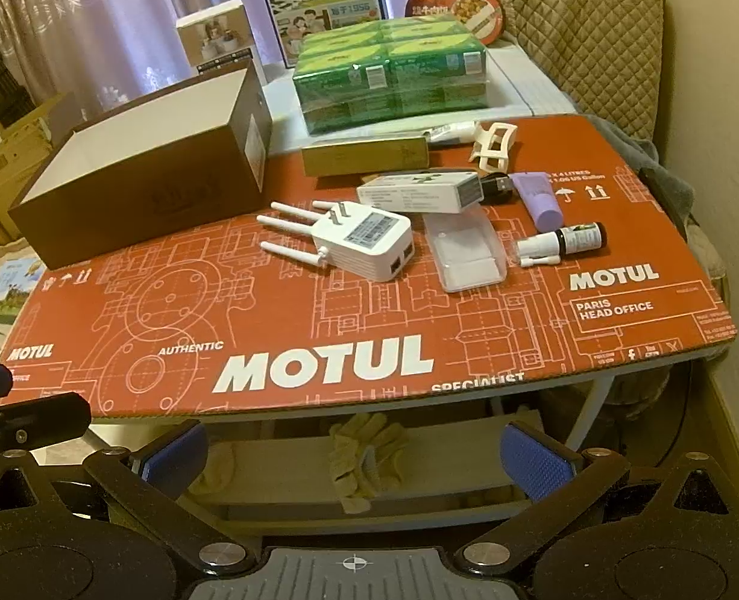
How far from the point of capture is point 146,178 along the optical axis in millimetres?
461

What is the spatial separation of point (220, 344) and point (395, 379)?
0.530 feet

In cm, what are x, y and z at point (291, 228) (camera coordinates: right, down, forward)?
(-8.0, -7.3, 45.6)

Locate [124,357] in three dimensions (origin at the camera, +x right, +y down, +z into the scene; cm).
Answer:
(-24.0, 5.5, 39.5)

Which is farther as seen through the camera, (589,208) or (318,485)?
(318,485)

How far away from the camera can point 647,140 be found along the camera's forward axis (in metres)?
0.929

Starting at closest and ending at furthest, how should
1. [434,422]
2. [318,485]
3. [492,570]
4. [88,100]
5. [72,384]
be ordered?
1. [492,570]
2. [72,384]
3. [318,485]
4. [434,422]
5. [88,100]

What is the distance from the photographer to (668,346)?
300mm

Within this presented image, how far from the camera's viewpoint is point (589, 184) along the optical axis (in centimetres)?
44.7

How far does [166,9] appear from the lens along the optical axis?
55.70 inches

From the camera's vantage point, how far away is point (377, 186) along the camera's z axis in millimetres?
435

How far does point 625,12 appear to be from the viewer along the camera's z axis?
0.739 meters

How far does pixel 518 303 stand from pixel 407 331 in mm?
95

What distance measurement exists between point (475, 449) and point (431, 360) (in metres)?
0.414

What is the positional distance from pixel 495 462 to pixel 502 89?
589 millimetres

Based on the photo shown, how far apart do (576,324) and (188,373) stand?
0.327m

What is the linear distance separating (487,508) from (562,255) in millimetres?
505

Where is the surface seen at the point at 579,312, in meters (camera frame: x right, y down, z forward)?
(0.171, 0.009, 0.340)

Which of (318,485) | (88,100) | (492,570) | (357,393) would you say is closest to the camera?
(492,570)

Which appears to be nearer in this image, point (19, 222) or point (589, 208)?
point (589, 208)

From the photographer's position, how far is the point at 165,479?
92 mm

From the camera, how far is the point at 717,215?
0.813m

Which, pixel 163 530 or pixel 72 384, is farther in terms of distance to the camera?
pixel 72 384
